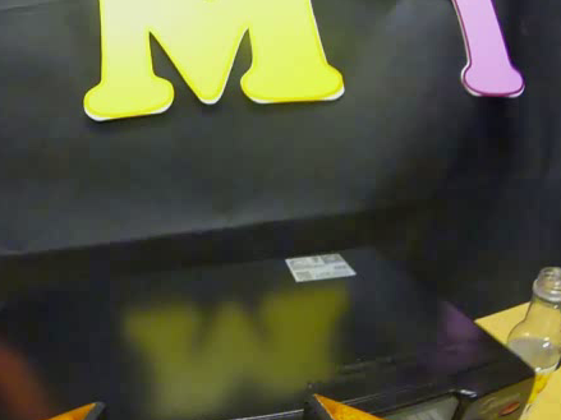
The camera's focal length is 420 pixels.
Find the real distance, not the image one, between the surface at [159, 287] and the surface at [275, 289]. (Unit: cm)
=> Estimated: 7.8 centimeters.
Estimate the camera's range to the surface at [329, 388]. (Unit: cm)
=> It's 15.5 centimeters away.
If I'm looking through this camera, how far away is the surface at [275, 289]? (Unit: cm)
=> 25.5 centimeters.
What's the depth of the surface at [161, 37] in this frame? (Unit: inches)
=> Depth: 16.7 inches.
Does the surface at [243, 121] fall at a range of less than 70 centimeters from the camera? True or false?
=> True.
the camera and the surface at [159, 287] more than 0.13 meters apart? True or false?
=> True.
